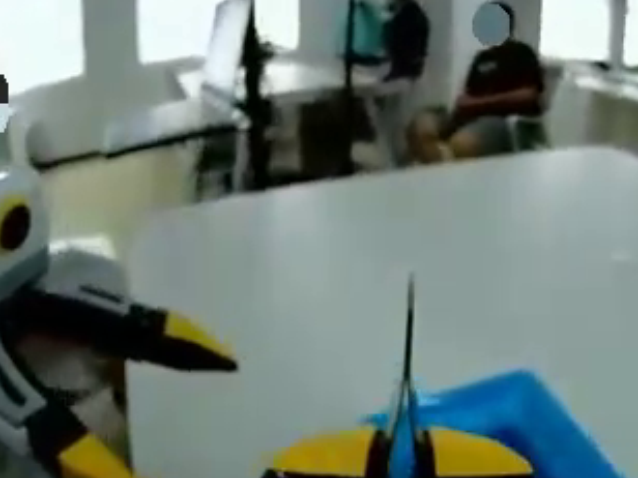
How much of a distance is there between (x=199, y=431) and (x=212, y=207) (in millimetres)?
452

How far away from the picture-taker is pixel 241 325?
1.409ft

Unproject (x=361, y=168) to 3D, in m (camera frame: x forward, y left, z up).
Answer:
(2.384, -0.230, 0.387)

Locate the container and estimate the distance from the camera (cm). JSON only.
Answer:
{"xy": [545, 450], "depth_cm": 24.4}

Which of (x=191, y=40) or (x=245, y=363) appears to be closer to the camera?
(x=245, y=363)

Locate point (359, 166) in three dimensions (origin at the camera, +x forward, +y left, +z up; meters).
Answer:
(2.397, -0.220, 0.400)

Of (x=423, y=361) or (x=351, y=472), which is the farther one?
(x=423, y=361)

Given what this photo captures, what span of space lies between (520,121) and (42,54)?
13.358ft

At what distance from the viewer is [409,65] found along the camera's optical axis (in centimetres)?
216.5

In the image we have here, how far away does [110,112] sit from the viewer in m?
3.73

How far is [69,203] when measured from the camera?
9.459 feet

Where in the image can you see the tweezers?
(409, 338)

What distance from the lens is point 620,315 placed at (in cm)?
38.1

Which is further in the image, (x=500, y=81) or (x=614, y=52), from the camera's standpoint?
(x=614, y=52)

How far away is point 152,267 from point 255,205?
0.22m

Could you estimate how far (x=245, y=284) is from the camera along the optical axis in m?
0.50

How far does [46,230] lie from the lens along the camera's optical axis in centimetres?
20.4

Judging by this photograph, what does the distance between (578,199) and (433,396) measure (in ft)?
1.91

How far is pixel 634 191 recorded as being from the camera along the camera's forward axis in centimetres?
69.1
